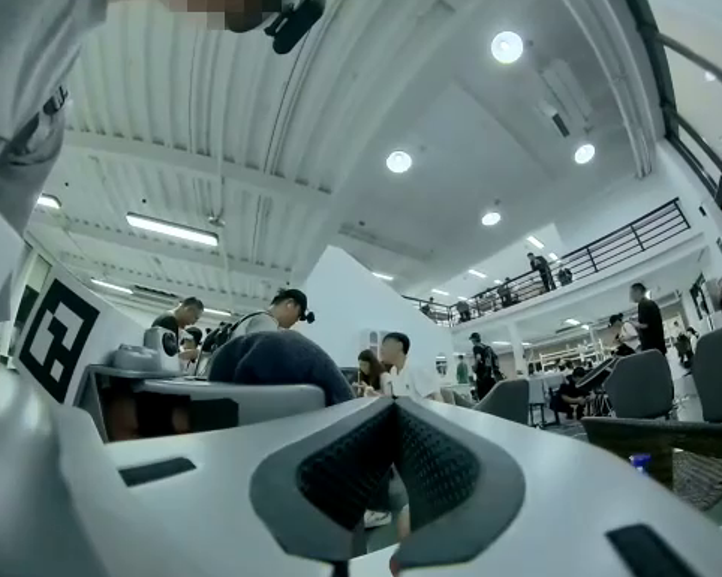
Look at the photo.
How far apart are pixel (563, 261) and pixel (581, 222) in real space, point to point? Reply in plain English.
It comes to 103 cm.

Is pixel (219, 297) nearer to the camera than pixel (522, 267), or the other way round? Reply in plain English.
I'd say pixel (219, 297).

Give an estimate of the distance between pixel (466, 174) and pixel (522, 267). Reply in plain English.
It's about 298 cm.

What's the camera depth reading for pixel (475, 153)? Reply in plain English.
Estimated at 356 cm.

